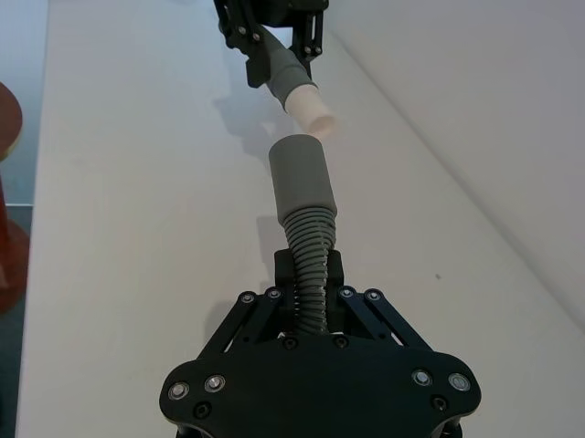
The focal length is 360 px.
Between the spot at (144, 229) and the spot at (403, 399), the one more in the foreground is the spot at (403, 399).
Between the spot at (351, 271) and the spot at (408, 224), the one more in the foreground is the spot at (351, 271).
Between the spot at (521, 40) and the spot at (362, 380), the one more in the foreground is the spot at (362, 380).
